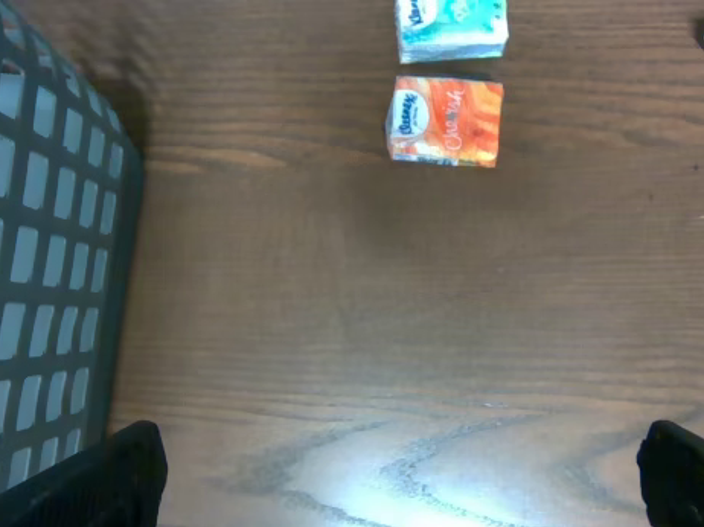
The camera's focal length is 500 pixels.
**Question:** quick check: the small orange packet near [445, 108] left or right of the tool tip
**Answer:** right

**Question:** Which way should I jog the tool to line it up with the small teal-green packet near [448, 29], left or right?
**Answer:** right

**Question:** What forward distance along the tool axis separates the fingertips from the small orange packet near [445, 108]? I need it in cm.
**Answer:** 27.3

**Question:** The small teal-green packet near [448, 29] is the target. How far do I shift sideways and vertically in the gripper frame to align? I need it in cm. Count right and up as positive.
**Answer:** [3.5, 7.5]

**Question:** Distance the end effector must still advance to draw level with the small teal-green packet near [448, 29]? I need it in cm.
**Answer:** 30.1

